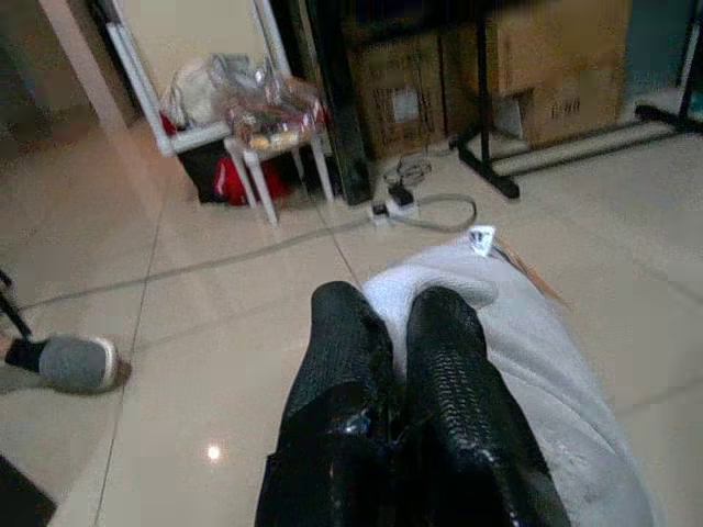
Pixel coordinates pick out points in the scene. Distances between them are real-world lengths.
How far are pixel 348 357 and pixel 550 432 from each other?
0.147 feet

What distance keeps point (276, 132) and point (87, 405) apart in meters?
0.811

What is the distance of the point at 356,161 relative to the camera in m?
1.327

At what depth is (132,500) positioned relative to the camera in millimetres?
758

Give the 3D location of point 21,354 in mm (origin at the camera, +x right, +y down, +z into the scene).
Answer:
(-718, 208, 963)

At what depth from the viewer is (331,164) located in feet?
4.670

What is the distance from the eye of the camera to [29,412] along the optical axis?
0.979 m

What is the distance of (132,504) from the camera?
29.57 inches

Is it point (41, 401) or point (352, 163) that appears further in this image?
point (352, 163)

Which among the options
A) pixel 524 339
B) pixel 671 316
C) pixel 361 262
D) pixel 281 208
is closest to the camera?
pixel 524 339

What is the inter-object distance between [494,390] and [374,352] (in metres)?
0.019

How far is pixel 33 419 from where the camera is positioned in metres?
0.957

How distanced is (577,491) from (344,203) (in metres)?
1.352

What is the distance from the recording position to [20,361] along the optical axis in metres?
0.954

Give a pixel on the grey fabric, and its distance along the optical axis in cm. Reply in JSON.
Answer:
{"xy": [548, 361], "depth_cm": 10.3}

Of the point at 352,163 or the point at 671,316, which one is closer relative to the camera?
the point at 671,316

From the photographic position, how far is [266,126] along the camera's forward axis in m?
1.243

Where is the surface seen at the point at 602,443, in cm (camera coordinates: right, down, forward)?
(4.8, 3.6, 8.6)
